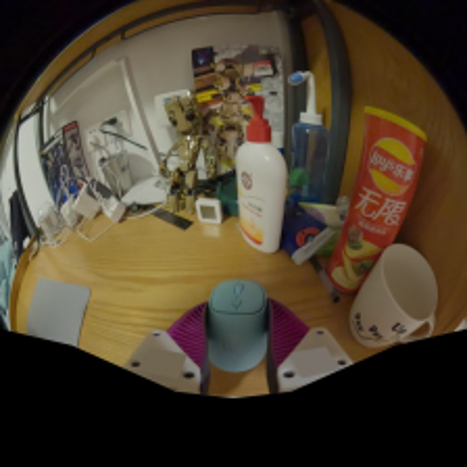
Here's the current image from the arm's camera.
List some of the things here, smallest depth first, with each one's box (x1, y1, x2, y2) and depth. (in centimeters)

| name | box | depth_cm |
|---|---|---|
| white pump bottle | [236, 96, 288, 252] | 18.4 |
| blue packet | [281, 202, 334, 265] | 24.7 |
| gold robot figurine | [161, 94, 217, 215] | 27.8 |
| white power adapter | [102, 196, 127, 223] | 33.0 |
| white power adapter | [73, 183, 100, 219] | 36.0 |
| gold robot figurine | [213, 60, 250, 169] | 36.7 |

